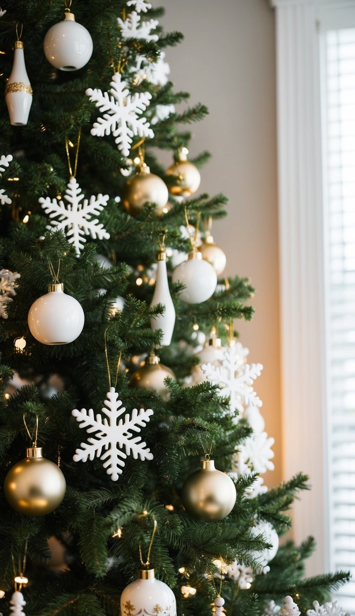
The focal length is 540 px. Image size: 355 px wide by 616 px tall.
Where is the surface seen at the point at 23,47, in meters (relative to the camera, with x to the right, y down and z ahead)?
(-0.30, -0.51, 1.05)

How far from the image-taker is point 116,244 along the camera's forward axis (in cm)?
117

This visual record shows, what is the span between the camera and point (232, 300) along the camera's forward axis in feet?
4.36

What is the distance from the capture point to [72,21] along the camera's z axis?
41.1 inches

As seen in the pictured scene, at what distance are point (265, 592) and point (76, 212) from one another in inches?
34.2

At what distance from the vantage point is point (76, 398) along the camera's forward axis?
1.08 metres

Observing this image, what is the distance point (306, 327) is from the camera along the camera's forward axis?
1614 mm

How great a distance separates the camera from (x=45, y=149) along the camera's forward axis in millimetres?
1145

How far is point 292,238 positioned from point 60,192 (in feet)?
2.70

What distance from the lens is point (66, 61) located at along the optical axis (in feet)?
3.39

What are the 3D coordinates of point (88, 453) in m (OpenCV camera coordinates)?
(-0.14, 0.23, 0.86)

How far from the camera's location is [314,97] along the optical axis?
166 centimetres

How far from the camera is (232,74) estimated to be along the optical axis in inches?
69.1

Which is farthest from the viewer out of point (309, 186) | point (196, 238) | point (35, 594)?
point (309, 186)

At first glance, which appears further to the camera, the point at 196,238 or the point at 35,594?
the point at 196,238

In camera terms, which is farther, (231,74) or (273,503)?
(231,74)

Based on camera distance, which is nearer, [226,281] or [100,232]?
[100,232]

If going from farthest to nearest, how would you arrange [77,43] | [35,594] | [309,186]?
[309,186] → [77,43] → [35,594]

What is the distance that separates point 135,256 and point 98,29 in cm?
49

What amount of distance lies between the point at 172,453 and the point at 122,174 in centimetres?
60

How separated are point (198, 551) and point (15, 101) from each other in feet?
2.84

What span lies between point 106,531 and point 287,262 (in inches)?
42.8

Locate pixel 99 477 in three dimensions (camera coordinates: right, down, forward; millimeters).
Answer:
(-150, 323, 1027)
